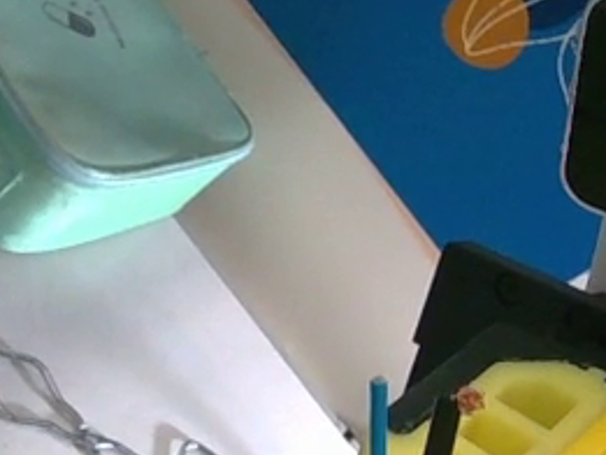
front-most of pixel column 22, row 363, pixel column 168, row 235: Pixel column 22, row 363
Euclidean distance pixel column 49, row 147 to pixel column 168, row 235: 19.5 cm
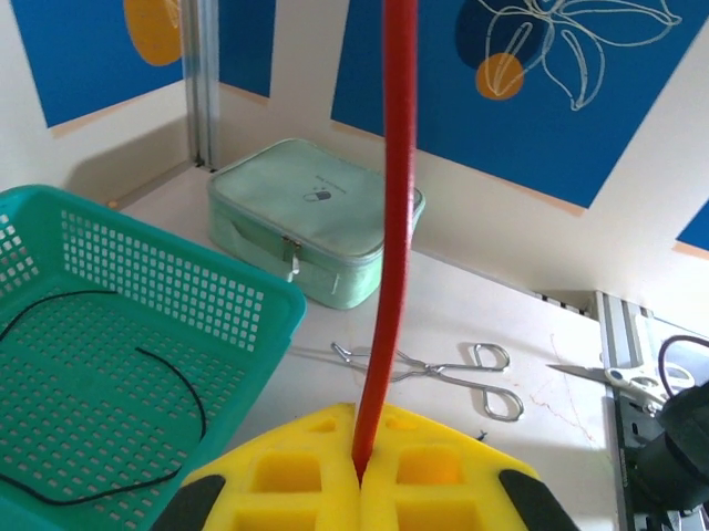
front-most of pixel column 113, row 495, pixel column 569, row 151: Pixel column 113, row 495
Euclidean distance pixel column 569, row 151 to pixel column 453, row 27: 23.0 cm
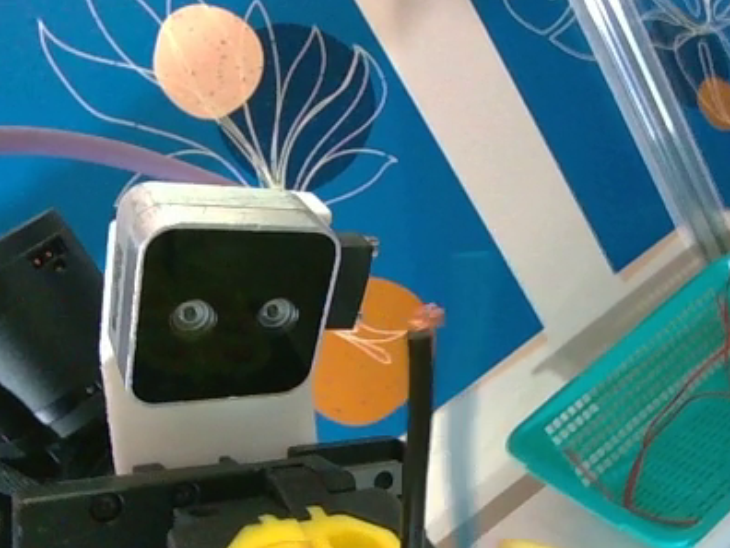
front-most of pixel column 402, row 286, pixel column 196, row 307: Pixel column 196, row 307
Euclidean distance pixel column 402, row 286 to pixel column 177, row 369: 62.9 cm
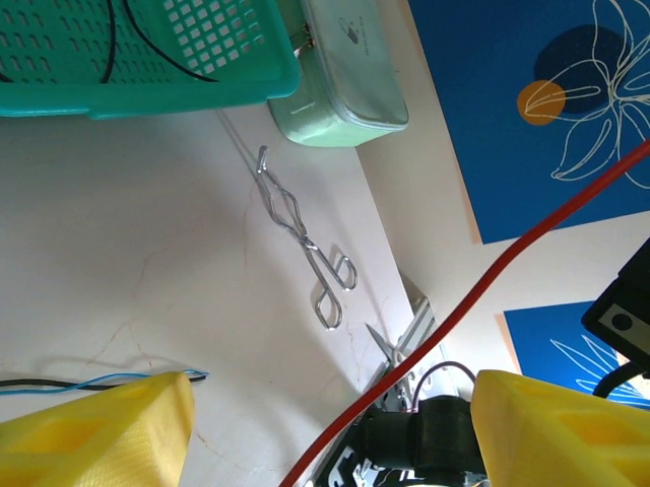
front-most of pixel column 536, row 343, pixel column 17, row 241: Pixel column 17, row 241
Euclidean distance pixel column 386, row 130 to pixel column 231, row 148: 22.9 cm
